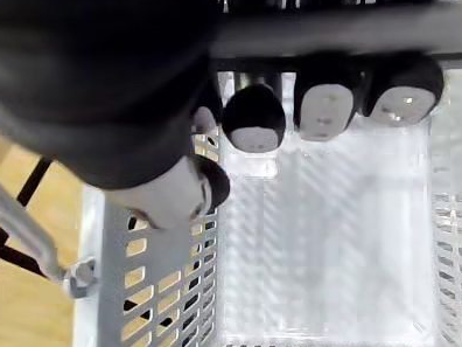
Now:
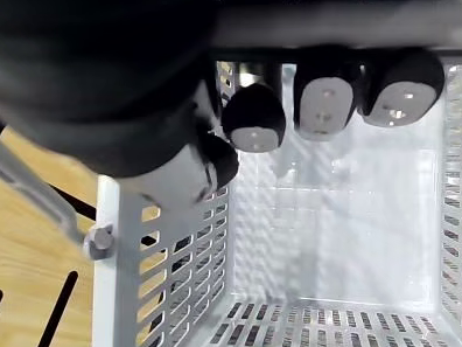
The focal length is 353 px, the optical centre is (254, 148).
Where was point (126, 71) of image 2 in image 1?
on the gripper
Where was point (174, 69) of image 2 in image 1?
on the gripper
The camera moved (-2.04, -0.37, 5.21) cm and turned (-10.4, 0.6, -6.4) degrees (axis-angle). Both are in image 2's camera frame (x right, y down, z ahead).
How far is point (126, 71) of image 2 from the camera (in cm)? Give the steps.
Same point in image 1: it moves with the camera, so can't triangulate
Depth by eye ≈ 5.5 cm
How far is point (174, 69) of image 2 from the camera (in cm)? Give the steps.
Same point in image 1: it moves with the camera, so can't triangulate
Depth by eye ≈ 6.2 cm
